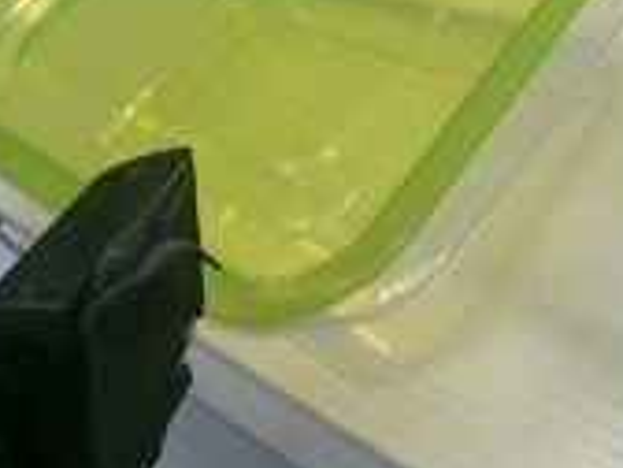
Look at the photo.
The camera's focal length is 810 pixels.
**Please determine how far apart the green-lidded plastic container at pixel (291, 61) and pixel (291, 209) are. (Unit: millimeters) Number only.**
40

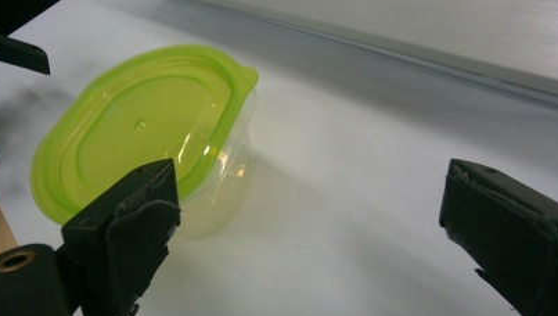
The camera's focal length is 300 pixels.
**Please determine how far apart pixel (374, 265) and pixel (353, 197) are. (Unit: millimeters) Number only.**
35

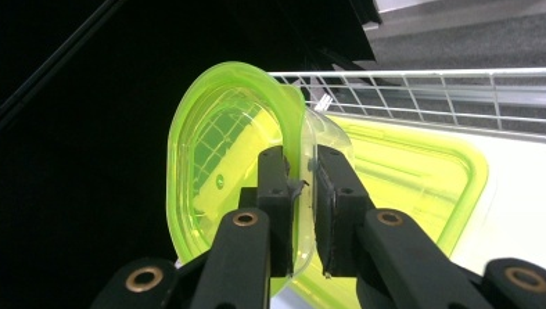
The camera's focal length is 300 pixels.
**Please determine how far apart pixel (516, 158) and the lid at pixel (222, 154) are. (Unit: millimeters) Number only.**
180

